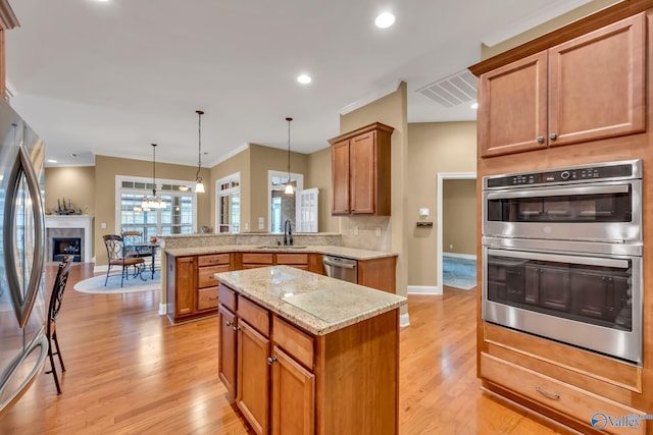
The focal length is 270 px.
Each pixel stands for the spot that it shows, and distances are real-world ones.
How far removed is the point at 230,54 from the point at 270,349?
2849mm

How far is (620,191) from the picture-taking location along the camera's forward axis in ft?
4.83

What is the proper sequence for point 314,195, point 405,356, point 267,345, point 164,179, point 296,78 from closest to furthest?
point 267,345
point 405,356
point 296,78
point 314,195
point 164,179

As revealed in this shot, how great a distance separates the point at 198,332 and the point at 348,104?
3.68 m

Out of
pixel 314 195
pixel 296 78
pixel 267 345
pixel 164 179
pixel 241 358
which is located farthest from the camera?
pixel 164 179

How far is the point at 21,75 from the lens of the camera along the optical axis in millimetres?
3215

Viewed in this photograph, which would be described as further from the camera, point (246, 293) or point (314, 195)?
point (314, 195)

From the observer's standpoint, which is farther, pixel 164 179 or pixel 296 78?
pixel 164 179

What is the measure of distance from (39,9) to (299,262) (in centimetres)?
344

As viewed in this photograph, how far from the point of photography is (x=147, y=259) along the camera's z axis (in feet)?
25.4

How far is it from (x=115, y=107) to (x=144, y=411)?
427 centimetres

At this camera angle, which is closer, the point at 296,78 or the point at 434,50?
the point at 434,50

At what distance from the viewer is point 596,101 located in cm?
157

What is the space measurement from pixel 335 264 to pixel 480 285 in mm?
1800

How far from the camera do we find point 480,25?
7.98ft

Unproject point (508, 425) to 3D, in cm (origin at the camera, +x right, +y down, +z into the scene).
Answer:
(118, 135, 178)

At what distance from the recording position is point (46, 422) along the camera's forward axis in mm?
1822

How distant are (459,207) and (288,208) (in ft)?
16.3

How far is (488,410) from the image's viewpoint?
6.29 ft

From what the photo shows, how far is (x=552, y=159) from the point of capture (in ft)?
5.67

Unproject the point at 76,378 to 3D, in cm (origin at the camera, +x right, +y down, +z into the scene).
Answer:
(-211, 136, 231)

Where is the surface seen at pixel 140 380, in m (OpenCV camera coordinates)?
(-1.56, 1.36, 2.29)

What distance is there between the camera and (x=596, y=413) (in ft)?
5.04
